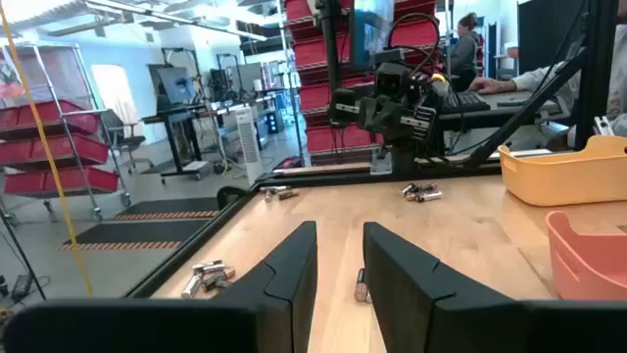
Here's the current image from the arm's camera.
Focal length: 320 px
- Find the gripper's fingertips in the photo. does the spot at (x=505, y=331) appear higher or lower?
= lower
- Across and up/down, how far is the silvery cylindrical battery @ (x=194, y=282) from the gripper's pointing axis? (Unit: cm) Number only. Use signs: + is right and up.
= [-17.8, -22.5]
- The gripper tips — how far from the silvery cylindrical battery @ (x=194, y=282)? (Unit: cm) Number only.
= 38.8
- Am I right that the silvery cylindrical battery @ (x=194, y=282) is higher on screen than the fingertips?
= no
